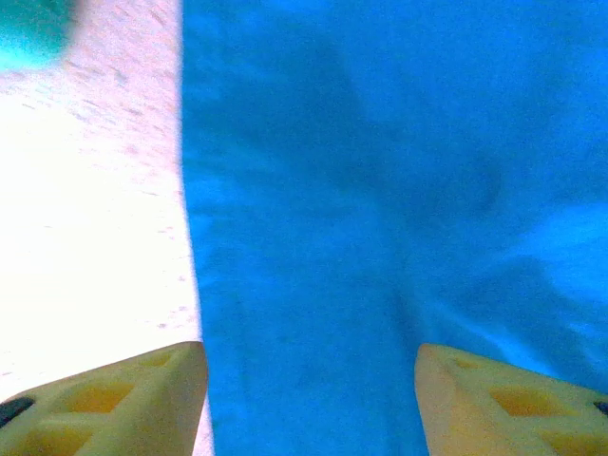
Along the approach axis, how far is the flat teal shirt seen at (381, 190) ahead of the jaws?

about 7.5 centimeters

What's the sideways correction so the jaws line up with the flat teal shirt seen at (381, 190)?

2.9 centimeters right

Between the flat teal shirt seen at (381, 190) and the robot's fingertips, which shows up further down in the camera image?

the robot's fingertips

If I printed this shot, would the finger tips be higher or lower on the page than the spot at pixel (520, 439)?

higher

